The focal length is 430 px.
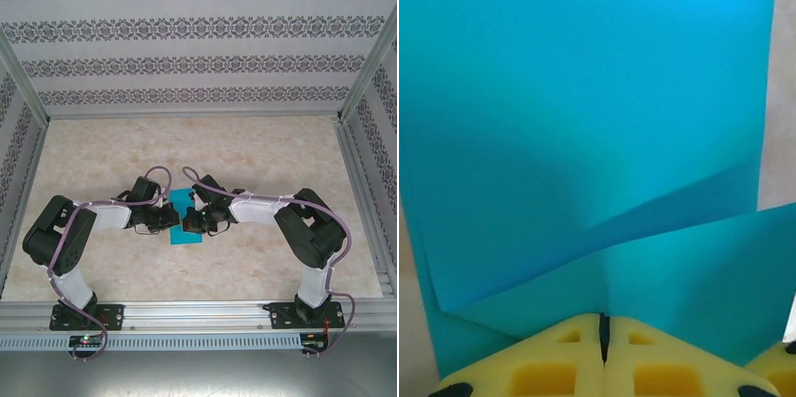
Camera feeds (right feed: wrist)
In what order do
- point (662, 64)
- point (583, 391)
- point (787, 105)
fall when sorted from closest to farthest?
point (583, 391) < point (662, 64) < point (787, 105)

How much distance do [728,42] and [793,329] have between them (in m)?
0.132

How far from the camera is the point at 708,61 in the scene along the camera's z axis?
103mm

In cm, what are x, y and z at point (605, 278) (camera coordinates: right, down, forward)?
(0.2, 1.7, 9.4)

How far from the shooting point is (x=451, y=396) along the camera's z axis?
2.44 inches

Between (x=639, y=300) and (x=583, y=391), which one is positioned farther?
(x=639, y=300)

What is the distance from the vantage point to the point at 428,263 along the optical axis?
70 mm

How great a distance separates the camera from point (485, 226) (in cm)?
7.4

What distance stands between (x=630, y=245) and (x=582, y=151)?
2.5cm

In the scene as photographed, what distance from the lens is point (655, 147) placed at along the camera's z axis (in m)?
0.097

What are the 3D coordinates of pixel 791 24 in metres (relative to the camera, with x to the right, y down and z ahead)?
(0.058, -0.052, 0.124)

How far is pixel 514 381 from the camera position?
0.230 feet

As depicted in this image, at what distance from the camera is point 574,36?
3.02 inches

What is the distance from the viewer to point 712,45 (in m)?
0.102

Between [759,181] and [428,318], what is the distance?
10.3 cm

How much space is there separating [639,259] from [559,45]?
0.050 m

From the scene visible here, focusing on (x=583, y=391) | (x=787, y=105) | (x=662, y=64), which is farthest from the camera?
(x=787, y=105)

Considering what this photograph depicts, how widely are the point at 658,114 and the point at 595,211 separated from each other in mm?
26

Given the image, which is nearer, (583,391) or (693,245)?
(583,391)

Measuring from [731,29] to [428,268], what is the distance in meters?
0.089

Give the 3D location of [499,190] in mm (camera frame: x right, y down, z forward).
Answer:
(-17, -1, 74)

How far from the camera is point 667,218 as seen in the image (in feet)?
0.347
